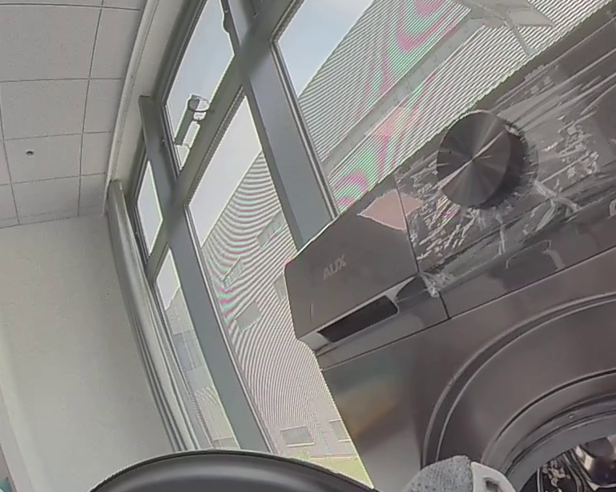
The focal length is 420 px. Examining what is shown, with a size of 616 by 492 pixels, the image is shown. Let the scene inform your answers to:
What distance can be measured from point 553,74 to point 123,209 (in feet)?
14.214

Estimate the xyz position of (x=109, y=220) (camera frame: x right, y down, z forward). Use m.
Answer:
(-1.985, -0.247, 4.202)

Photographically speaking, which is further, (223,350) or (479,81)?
(223,350)

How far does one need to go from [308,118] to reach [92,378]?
10.235 ft

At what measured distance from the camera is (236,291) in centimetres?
237.8

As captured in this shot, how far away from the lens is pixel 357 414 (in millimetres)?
409

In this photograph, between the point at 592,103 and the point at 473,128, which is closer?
the point at 592,103

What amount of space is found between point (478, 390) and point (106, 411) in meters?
3.892

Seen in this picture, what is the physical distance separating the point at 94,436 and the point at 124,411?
331mm

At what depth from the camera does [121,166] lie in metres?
3.883

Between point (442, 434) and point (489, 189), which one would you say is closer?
point (489, 189)

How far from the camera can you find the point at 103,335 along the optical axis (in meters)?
3.739

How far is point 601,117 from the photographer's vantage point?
0.552 feet

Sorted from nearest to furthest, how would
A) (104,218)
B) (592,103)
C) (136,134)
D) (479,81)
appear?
(592,103), (479,81), (136,134), (104,218)

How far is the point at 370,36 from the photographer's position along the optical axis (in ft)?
4.208

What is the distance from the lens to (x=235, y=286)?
238.6 cm

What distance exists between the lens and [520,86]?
0.214m

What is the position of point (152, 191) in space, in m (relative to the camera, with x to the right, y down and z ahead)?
(-1.278, -0.433, 3.488)

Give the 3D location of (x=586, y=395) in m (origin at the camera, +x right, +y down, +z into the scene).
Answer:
(0.166, 0.096, 0.209)

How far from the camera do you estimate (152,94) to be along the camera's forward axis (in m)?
3.200

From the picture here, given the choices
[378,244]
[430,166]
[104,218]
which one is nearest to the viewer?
[430,166]

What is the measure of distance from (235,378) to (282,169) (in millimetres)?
1574

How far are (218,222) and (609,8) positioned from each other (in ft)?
7.868
